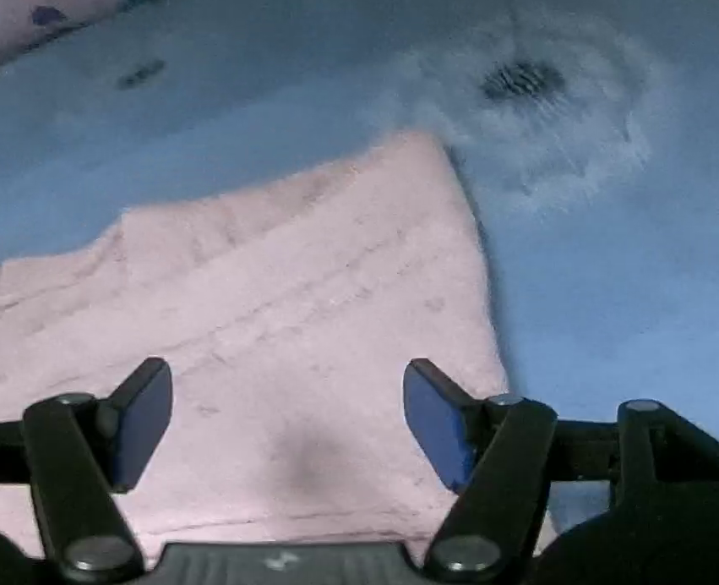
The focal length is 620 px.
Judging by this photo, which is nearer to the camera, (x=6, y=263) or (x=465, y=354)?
(x=465, y=354)

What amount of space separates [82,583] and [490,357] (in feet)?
0.589

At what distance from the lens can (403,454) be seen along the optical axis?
205 millimetres

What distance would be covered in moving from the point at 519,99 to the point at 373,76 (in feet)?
0.334

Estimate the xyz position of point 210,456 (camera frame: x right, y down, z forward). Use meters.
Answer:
(-0.054, 0.063, 0.226)

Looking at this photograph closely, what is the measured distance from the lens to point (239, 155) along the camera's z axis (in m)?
0.361

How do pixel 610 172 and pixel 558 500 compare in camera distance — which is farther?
pixel 610 172

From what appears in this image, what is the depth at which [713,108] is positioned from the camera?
0.874 ft

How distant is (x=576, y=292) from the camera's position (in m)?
0.229

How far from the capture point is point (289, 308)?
0.862ft

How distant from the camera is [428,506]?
190 mm

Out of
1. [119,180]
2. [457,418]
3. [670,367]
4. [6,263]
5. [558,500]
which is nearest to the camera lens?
[457,418]

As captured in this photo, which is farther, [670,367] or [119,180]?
[119,180]

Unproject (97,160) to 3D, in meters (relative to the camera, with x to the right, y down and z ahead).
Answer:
(-0.190, -0.095, 0.423)

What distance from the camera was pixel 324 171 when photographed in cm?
31.1

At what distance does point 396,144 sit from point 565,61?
0.126 m

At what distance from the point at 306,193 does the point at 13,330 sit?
7.16 inches

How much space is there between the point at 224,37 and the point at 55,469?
550 millimetres

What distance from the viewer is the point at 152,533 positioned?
0.684 feet

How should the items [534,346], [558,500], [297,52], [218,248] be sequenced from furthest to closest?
[297,52] → [218,248] → [534,346] → [558,500]

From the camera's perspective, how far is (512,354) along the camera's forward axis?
22.1 cm

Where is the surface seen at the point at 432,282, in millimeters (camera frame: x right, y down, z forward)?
(29, -4, 248)

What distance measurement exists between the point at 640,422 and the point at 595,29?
333 mm
